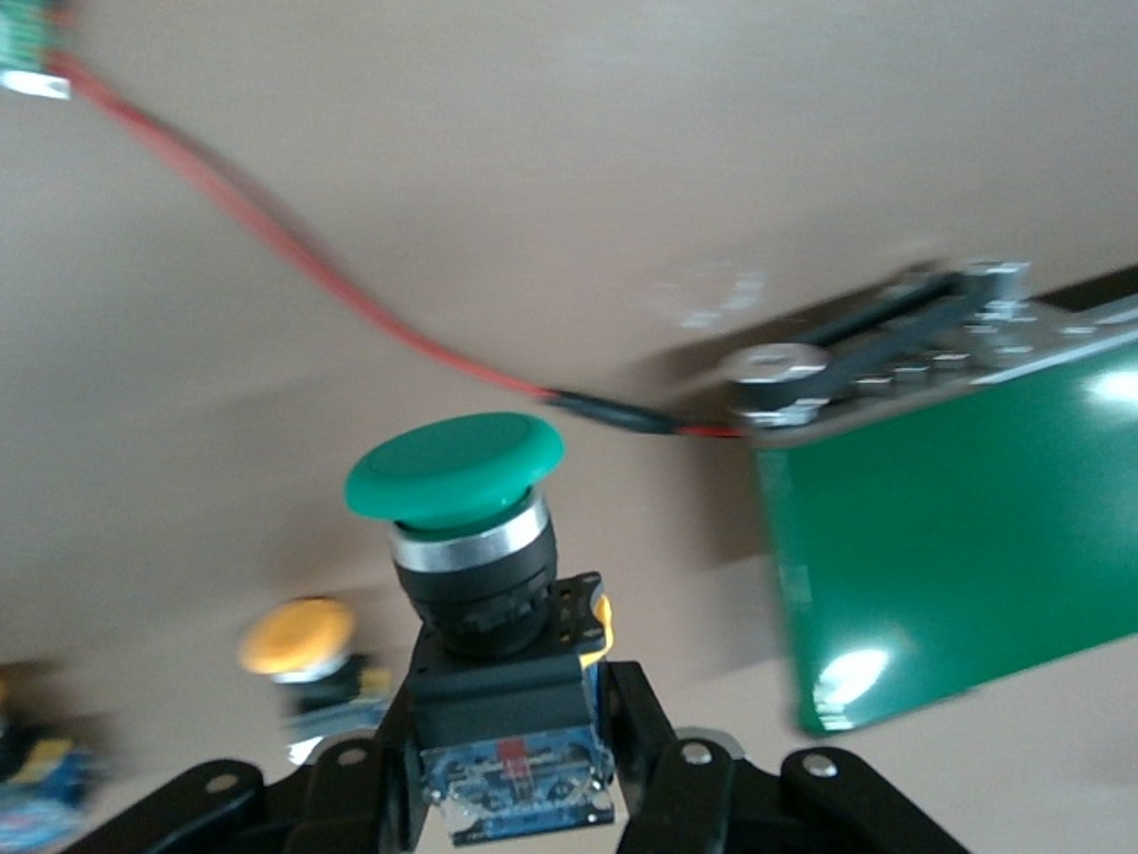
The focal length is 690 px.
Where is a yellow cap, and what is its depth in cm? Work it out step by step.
Location: (297, 644)
Opposite edges: (296, 600), (296, 680)
Apparent span = 680 − 600 = 80 px
Real span ≈ 3.5 cm
Depth = focal length × real span / apparent span = 690 × 3.5 / 80 = 30.2 cm
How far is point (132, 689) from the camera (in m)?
0.31
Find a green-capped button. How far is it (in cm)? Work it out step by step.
Location: (452, 472)
Opposite edges: (347, 498), (562, 448)
Apparent span = √((562 − 347)² + (498 − 448)²) = 221 px
Real span ≈ 4.0 cm
Depth = focal length × real span / apparent span = 690 × 4.0 / 221 = 12.5 cm
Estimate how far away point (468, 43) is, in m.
0.23
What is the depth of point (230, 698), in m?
0.32
